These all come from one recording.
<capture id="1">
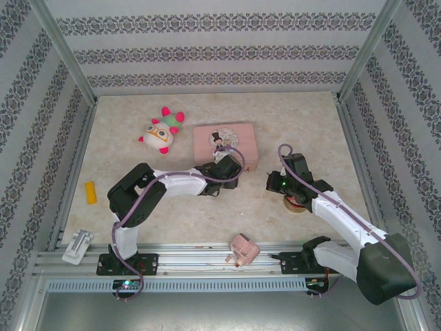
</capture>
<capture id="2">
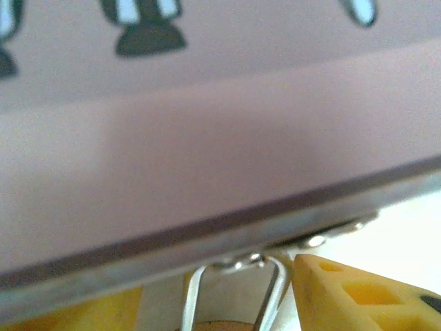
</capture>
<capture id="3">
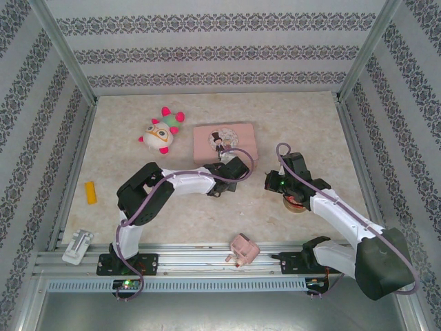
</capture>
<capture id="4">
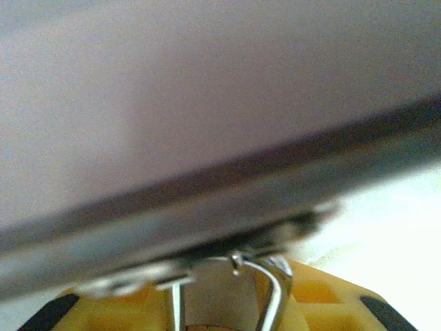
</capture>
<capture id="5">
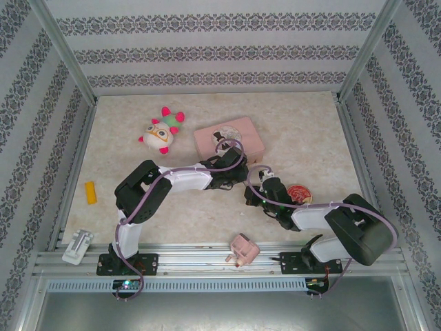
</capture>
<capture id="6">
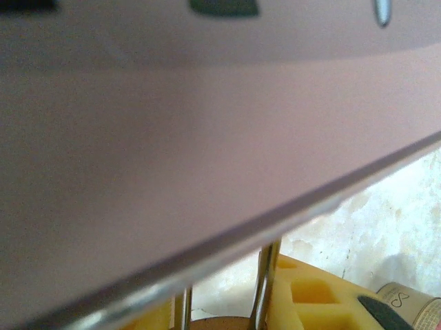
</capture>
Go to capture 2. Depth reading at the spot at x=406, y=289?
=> Around 6.7 centimeters
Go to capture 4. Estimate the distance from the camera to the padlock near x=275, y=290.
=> Around 6.6 centimeters
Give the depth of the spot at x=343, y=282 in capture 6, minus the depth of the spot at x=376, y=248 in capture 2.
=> -5.0 centimeters
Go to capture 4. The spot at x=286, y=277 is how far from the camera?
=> Around 7.4 centimeters
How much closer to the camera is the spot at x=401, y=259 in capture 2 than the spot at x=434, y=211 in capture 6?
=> 14.7 centimeters
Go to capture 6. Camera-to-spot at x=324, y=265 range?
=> Around 17.2 centimeters
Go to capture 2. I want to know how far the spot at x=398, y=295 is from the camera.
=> Around 6.4 centimeters
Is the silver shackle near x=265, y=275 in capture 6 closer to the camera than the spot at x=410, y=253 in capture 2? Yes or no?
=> Yes
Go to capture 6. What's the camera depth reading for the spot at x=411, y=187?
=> Around 23.6 centimeters
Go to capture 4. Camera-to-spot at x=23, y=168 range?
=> Around 10.5 centimeters
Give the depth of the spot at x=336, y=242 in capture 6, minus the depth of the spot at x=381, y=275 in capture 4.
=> 8.5 centimeters
